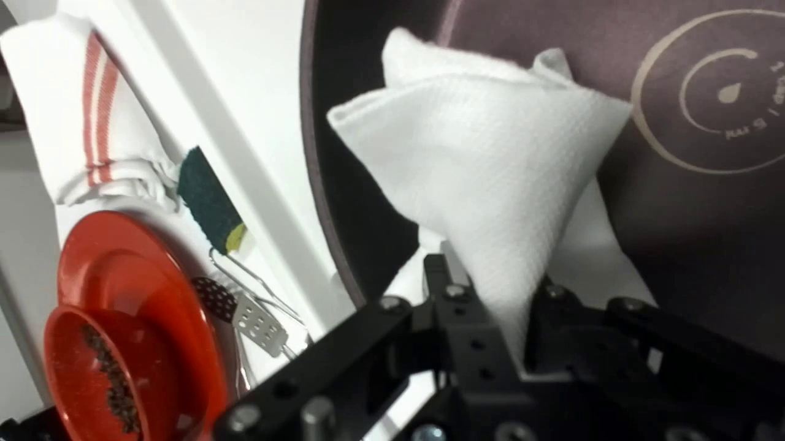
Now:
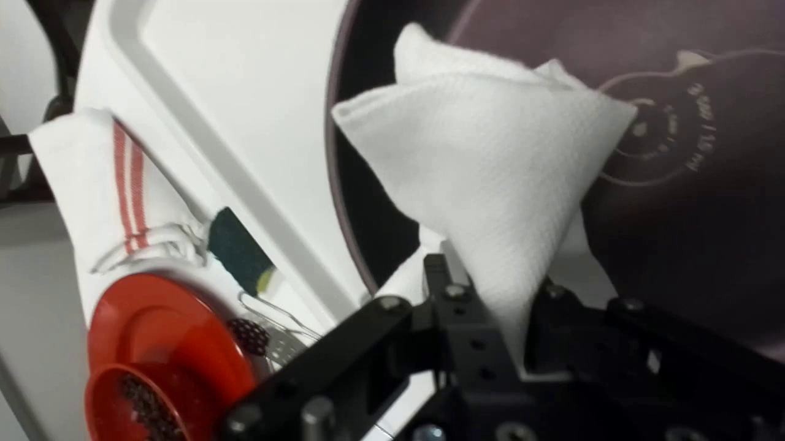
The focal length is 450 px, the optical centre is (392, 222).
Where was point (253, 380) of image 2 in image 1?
[215, 346]
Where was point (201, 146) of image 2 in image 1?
[174, 67]
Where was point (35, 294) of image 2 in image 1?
[46, 220]
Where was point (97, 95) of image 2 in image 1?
[78, 1]
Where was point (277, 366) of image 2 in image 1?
[245, 339]
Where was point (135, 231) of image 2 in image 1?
[96, 161]
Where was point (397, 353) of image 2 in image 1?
on the gripper
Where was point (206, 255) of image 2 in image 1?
[177, 199]
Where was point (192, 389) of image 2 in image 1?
[151, 348]
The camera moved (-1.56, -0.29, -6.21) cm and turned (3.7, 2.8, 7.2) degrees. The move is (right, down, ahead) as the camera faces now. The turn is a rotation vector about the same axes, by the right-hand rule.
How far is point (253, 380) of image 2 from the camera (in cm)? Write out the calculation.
In image 1: (215, 346)
Lens distortion: small
With the camera's turn undone = (215, 346) rotated by (-3.7, -2.8, -7.2) degrees = (205, 404)
Parallax in x = 205 − 253 = -48 px
Pixels from centre = 205 − 392 = -187 px
Depth = (focal length × move right − pixels from centre × move ahead) ÷ parallax = (450 × (-1.56) − (-187) × (-6.21)) ÷ (-48) = (-702 − 1161.27) ÷ (-48) = -1863.27 ÷ (-48) = 38.8 cm
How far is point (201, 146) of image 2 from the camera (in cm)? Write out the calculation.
In image 1: (174, 67)
Lens distortion: small
With the camera's turn undone = (174, 67) rotated by (-3.7, -2.8, -7.2) degrees = (134, 125)
Parallax in x = 134 − 201 = -67 px
Pixels from centre = 134 − 392 = -258 px
Depth = (focal length × move right − pixels from centre × move ahead) ÷ parallax = (450 × (-1.56) − (-258) × (-6.21)) ÷ (-67) = (-702 − 1602.18) ÷ (-67) = -2304.18 ÷ (-67) = 34.4 cm
